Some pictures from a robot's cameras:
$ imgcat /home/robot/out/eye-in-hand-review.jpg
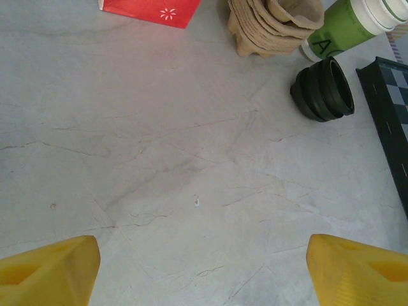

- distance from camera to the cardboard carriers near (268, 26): 30 centimeters
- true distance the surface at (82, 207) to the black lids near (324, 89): 33 centimeters
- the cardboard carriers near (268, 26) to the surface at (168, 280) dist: 30 centimeters
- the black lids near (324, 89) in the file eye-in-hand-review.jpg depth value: 34 centimeters
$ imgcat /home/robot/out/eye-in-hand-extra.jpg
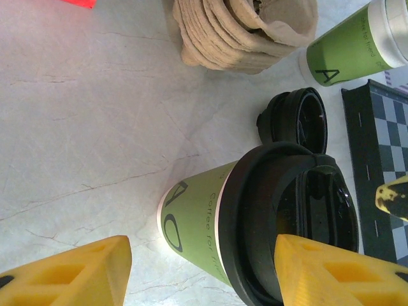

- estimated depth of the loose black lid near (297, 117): 24 centimeters
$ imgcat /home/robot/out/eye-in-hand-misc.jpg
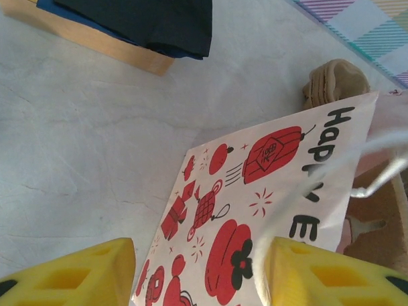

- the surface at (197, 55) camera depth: 33 centimeters
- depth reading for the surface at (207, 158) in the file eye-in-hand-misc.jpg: 30 centimeters
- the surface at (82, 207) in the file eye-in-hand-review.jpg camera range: 22 centimeters
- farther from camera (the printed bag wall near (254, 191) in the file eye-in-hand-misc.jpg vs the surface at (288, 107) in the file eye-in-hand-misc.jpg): The surface at (288, 107) in the file eye-in-hand-misc.jpg
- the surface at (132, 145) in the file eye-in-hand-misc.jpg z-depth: 35 centimeters
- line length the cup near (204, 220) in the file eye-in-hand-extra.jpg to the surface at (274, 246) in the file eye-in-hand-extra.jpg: 4 centimeters
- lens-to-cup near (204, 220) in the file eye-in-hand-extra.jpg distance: 13 centimeters
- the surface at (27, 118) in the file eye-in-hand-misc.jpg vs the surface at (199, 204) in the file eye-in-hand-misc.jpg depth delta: 4 centimeters
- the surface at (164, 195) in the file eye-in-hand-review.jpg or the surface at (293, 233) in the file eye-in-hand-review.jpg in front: The surface at (164, 195) in the file eye-in-hand-review.jpg
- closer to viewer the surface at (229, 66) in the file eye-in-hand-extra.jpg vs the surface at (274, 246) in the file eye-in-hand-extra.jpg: The surface at (274, 246) in the file eye-in-hand-extra.jpg
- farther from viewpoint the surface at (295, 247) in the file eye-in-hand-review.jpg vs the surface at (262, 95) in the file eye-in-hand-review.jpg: The surface at (262, 95) in the file eye-in-hand-review.jpg
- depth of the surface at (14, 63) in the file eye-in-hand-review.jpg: 24 centimeters
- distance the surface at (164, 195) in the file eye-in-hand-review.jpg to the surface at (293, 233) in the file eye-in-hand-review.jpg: 17 centimeters
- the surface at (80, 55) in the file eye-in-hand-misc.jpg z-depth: 34 centimeters
